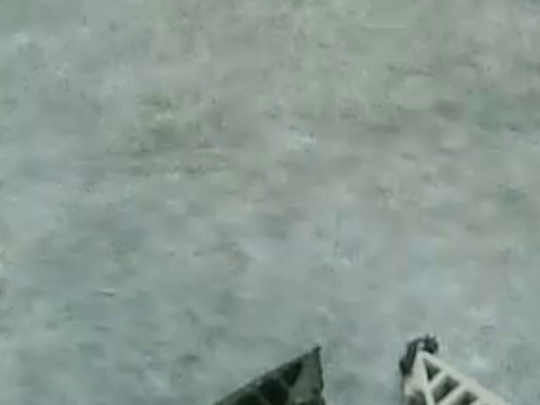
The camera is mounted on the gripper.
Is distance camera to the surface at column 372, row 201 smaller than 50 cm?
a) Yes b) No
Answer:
a
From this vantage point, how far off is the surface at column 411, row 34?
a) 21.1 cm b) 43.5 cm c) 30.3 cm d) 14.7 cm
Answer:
a
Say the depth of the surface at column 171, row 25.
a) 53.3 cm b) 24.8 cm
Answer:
b
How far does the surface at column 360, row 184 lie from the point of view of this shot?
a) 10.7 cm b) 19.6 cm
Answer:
b
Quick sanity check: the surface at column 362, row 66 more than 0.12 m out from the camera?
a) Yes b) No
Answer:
a
